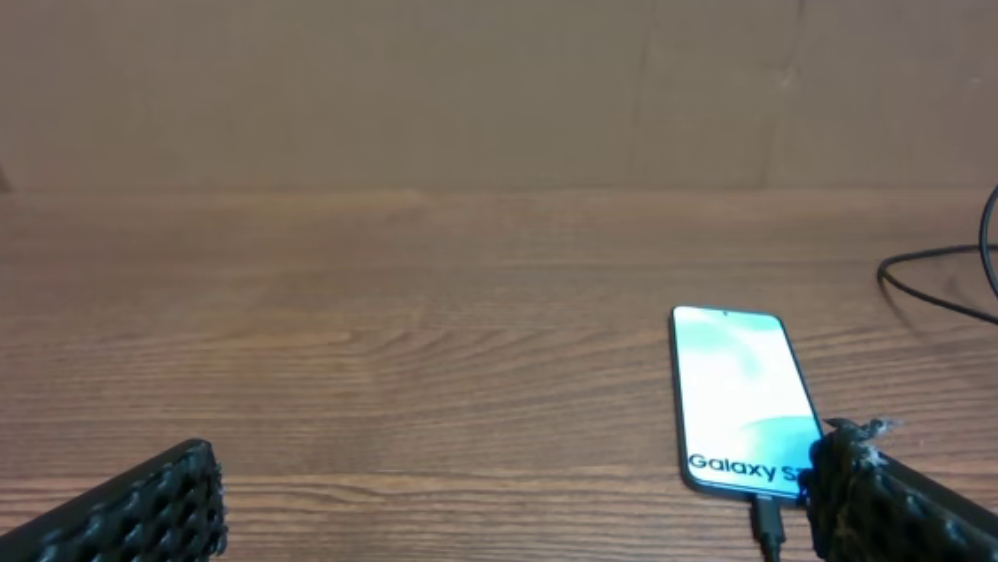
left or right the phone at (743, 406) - right
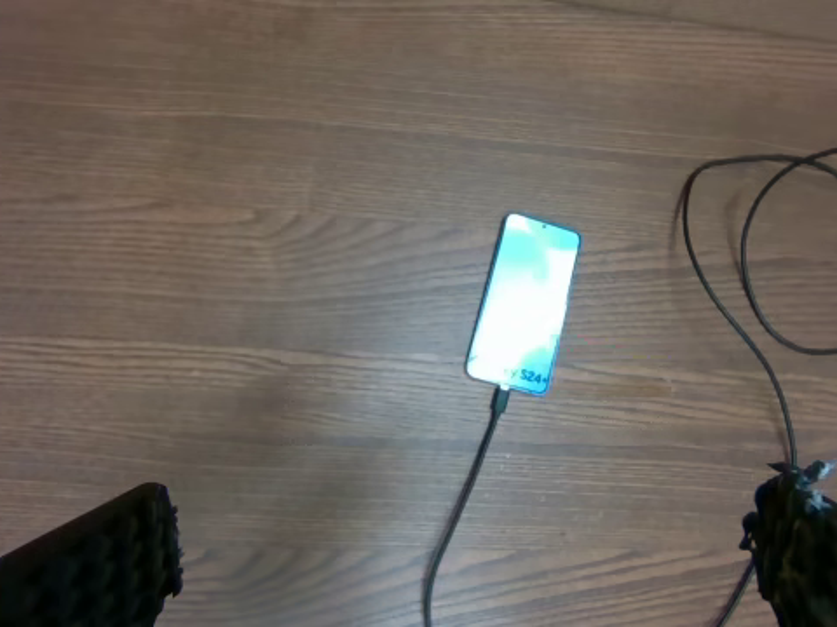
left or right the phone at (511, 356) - right
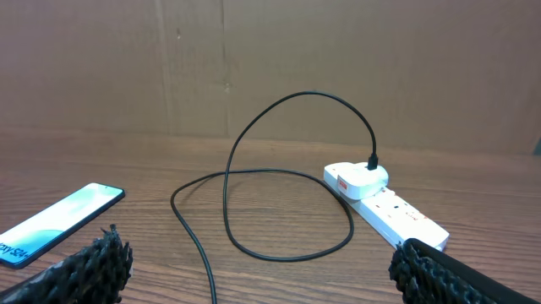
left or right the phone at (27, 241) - left
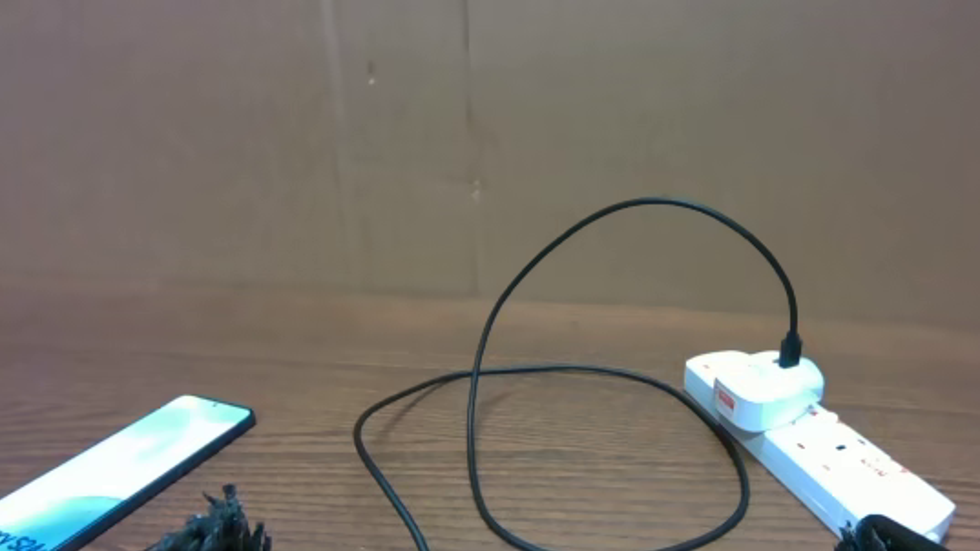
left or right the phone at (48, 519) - left
